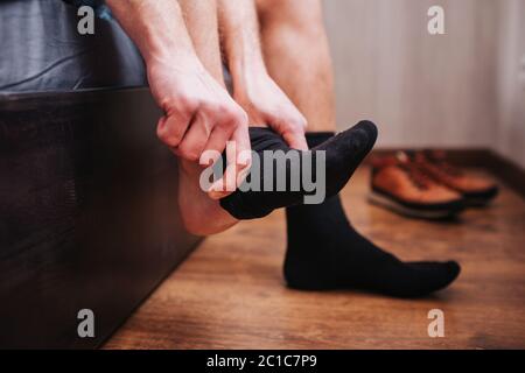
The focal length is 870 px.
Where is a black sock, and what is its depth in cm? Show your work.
Position in the image: (350, 255)
Endpoints: (287, 230), (441, 288)
Size in pixels = √((441 - 287)² + (288 - 230)²) = 165 px
Physical size ≈ 25.7 cm
Depth = focal length × physical size / size in pixels = 870 × 25.7 / 165 = 135.5 cm
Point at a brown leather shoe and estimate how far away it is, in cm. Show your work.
Position in the image: (412, 190)
Endpoints: (372, 171), (460, 211)
Size in pixels = √((460 - 372)² + (211 - 171)²) = 97 px
Physical size ≈ 20.8 cm
Depth = focal length × physical size / size in pixels = 870 × 20.8 / 97 = 186.6 cm
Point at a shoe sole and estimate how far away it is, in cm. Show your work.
Position in the image: (411, 211)
Endpoints: (369, 199), (456, 215)
Size in pixels = √((456 - 369)² + (215 - 199)²) = 88 px
Physical size ≈ 19.8 cm
Depth = focal length × physical size / size in pixels = 870 × 19.8 / 88 = 195.8 cm
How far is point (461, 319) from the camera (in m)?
1.273
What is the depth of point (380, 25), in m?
2.531
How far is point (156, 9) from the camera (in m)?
1.123
